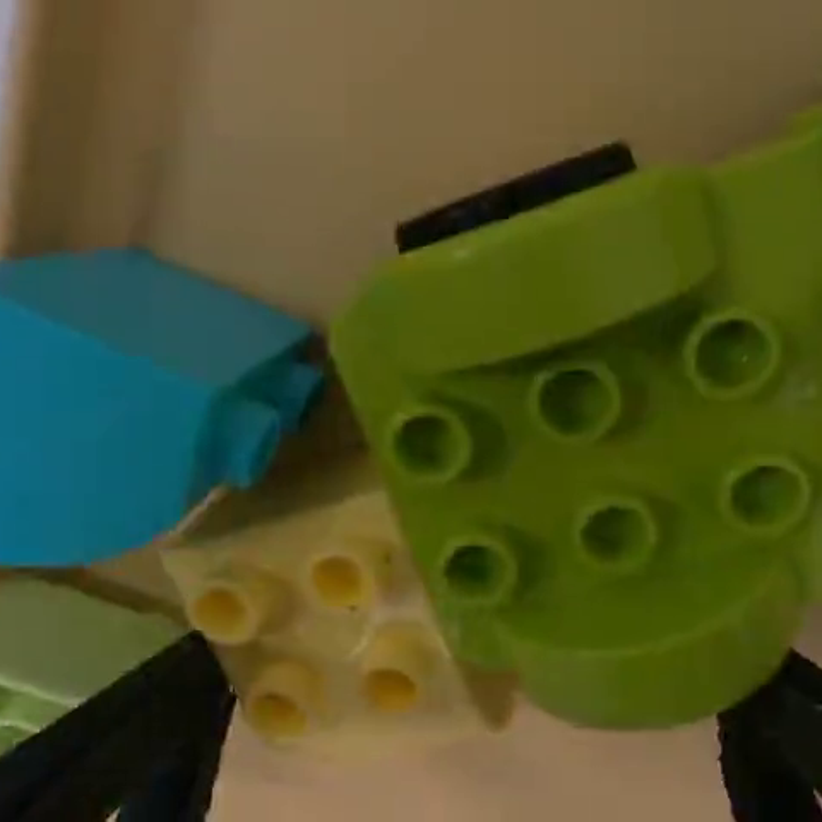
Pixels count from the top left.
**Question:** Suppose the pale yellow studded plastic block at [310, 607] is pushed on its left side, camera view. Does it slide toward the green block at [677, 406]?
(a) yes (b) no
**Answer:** a

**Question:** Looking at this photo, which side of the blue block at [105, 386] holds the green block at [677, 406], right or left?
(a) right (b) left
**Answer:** a

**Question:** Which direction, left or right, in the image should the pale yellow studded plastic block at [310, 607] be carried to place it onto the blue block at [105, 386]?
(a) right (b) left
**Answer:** b

